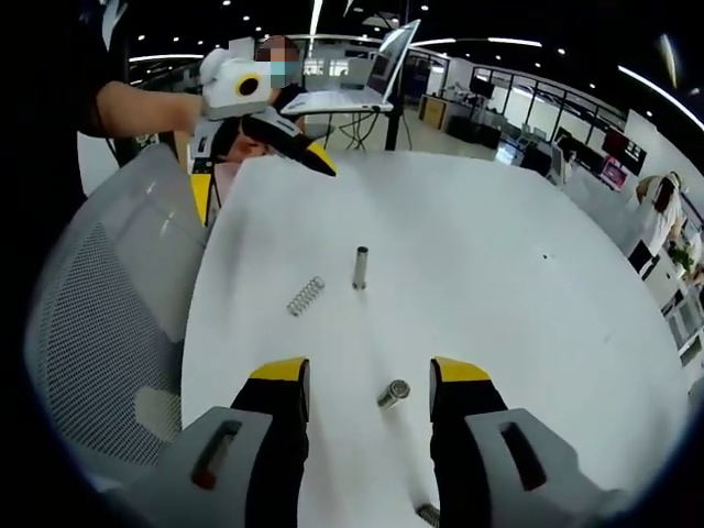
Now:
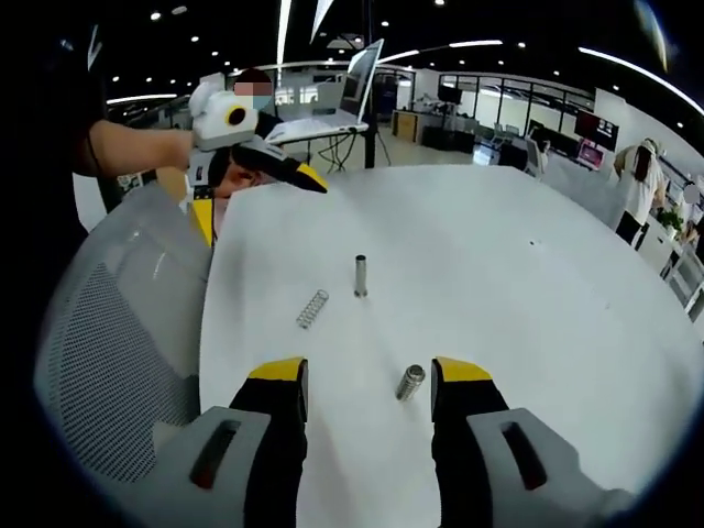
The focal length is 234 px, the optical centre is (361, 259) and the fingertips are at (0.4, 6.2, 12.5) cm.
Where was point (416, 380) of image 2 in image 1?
[398, 396]
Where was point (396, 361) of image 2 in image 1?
[385, 365]
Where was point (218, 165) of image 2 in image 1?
[224, 136]
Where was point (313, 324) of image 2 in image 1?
[304, 312]
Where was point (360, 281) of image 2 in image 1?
[359, 273]
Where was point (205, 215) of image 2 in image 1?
[201, 190]
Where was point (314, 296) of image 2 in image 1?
[308, 282]
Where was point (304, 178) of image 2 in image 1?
[313, 158]
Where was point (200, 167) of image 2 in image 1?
[204, 138]
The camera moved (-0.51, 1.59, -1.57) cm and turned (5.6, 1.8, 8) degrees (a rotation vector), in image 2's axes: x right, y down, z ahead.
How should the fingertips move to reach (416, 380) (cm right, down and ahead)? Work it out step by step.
Match in image 1: (398, 396)
Lens distortion: large, but it has little effect on this depth
With the camera's turn undone = (398, 396) rotated by (-5.6, -1.8, -8) degrees = (414, 421)
Shift in y = 421 - 380 = 41 px
Pixels from centre = 421 - 259 = 162 px
Depth = (focal length × move down - pixels from centre × move ahead) / shift = (234 × 1.59 - 162 × (-1.57)) / 41 = (372.06 - (-254.34)) / 41 = 626.4 / 41 = 15.3 cm
Right of the camera ≈ 4.0 cm
Down from the camera ≈ 8.9 cm
Offset = (right, down, depth) - fingertips = (4.0, 8.9, 15.3) - (0.4, 6.2, 12.5) = (3.6, 2.7, 2.8) cm
Would closing now pinch that exact spot? no
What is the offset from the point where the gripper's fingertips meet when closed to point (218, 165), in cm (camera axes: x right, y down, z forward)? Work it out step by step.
Match in image 1: (224, 136)
Lens distortion: too large to triangulate
Depth ≈ 22.0 cm
Right of the camera ≈ -16.8 cm
Down from the camera ≈ -11.0 cm
Offset = (right, down, depth) - fingertips = (-16.8, -11.0, 22.0) - (0.4, 6.2, 12.5) = (-17.2, -17.2, 9.5) cm
Would closing now pinch that exact spot? no
